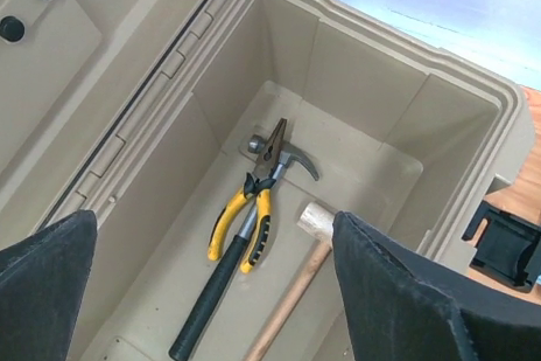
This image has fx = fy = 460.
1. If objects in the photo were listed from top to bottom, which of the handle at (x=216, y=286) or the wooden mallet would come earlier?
the wooden mallet
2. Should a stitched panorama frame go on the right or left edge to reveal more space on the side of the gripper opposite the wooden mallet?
left
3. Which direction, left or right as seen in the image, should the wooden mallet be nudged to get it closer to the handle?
left
